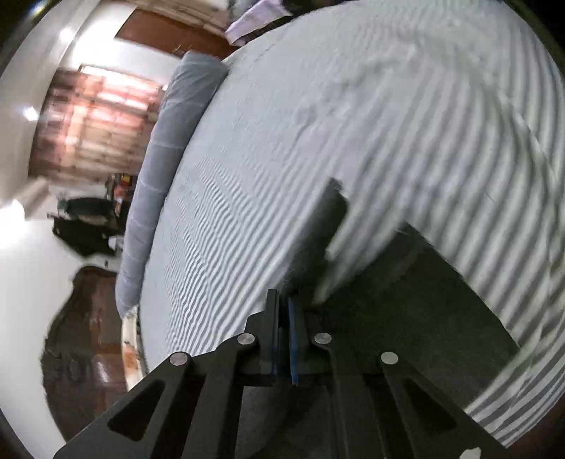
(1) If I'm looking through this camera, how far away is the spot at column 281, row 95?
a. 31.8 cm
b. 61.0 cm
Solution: a
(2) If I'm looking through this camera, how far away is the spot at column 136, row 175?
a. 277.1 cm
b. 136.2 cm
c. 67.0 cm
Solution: a
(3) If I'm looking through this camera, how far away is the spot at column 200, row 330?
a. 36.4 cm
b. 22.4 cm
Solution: a
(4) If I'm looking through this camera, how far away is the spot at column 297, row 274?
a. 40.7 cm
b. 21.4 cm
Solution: b
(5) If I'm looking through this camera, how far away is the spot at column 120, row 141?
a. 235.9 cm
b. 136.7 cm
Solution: a
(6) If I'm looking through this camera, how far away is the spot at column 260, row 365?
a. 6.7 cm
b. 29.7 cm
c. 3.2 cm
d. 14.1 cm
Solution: a
